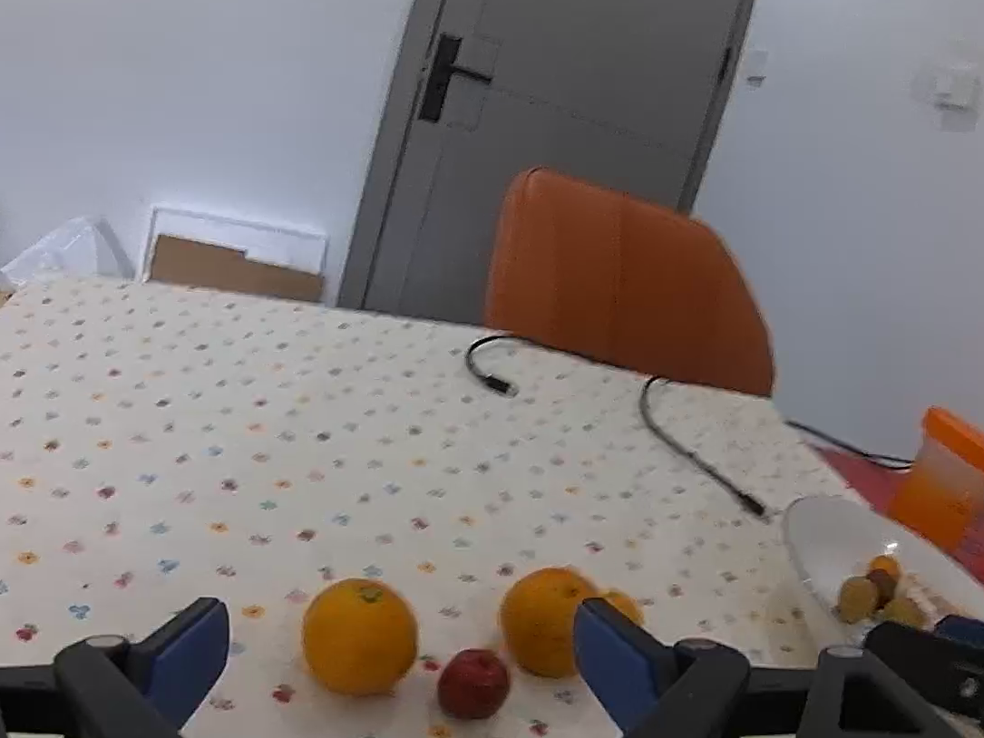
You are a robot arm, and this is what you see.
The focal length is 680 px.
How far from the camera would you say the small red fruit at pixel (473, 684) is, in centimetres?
21.6cm

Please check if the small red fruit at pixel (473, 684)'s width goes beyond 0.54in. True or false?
true

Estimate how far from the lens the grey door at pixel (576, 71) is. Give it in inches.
60.3in

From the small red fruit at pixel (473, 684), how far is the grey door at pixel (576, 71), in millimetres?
1746mm

